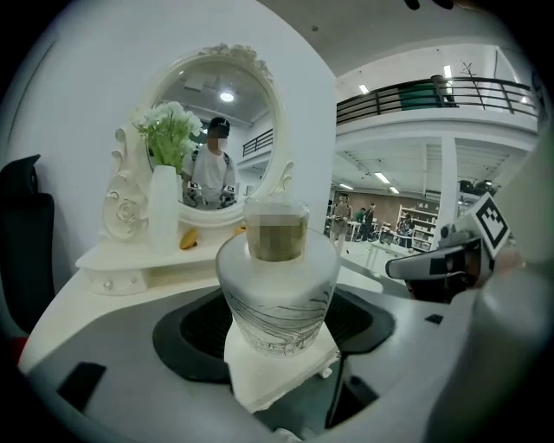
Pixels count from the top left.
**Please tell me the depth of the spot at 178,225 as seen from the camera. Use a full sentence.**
From the lens, the spot at 178,225 is about 0.321 m away.

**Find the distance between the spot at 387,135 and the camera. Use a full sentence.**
Measured from the camera, the spot at 387,135 is 1.698 m away.

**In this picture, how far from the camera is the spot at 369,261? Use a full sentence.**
The spot at 369,261 lies at roughly 2.210 m from the camera.

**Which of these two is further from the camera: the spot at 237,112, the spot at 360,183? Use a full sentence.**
Between the spot at 360,183 and the spot at 237,112, the one that lies farther from the camera is the spot at 360,183.

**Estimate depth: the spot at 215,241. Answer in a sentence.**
The camera's distance to the spot at 215,241 comes out to 0.393 m.

